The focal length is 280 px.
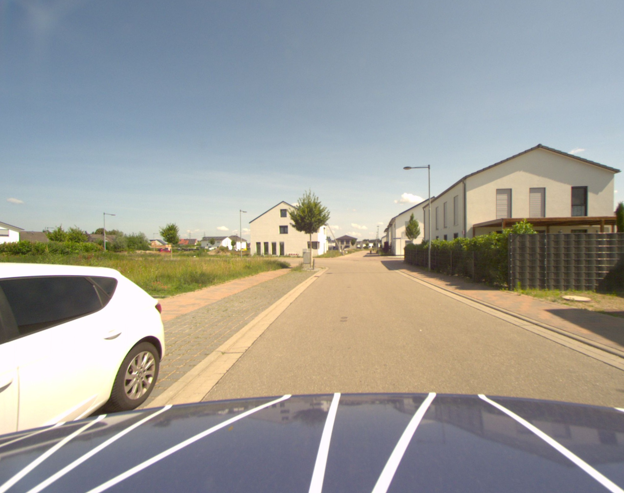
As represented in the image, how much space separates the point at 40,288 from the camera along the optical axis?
2.56 meters

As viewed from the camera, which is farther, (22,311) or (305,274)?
(305,274)

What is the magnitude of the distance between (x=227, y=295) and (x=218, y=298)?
676mm

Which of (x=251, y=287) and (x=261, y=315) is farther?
(x=251, y=287)

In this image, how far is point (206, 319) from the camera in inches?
279

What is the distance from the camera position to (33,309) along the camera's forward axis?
2.27 m

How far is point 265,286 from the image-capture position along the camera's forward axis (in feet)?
42.3

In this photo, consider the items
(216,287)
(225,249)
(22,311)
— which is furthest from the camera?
(225,249)

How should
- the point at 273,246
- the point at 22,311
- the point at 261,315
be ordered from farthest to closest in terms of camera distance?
the point at 273,246 → the point at 261,315 → the point at 22,311

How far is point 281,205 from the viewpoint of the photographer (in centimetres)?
4905

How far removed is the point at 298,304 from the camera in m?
8.85

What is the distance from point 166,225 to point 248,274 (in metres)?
33.5

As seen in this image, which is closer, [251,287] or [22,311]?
[22,311]

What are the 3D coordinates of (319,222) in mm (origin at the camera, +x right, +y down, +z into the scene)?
(565, -1952, 22604)

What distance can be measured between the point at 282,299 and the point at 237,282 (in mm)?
5227

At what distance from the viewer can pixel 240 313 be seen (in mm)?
7682

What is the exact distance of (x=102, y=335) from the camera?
2634 mm

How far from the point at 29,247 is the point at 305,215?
94.2 feet

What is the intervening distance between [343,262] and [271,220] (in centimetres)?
1979

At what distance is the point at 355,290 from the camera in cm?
1150

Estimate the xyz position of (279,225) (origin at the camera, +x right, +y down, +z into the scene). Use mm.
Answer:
(-5599, -3615, 49172)

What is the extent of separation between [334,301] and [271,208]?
41790mm

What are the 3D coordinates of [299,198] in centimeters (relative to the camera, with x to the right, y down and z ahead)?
(-98, -367, 2191)
